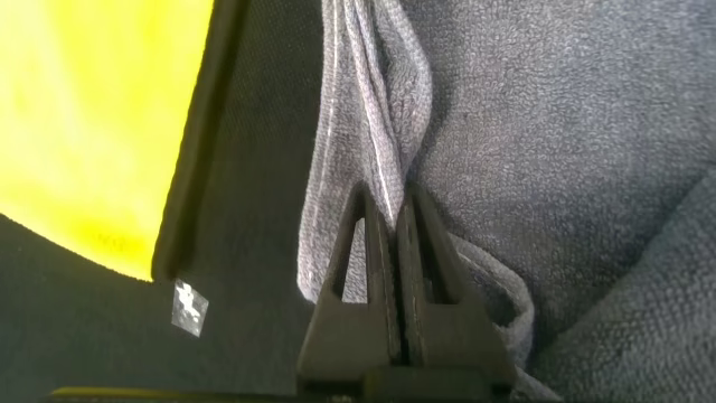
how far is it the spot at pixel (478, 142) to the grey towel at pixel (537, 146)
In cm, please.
1.7 cm
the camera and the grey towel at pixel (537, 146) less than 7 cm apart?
no
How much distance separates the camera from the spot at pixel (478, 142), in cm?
11.0 cm
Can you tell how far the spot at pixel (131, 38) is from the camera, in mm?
160 mm
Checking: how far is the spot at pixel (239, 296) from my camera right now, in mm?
179 mm
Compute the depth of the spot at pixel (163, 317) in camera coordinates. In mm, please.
193 mm
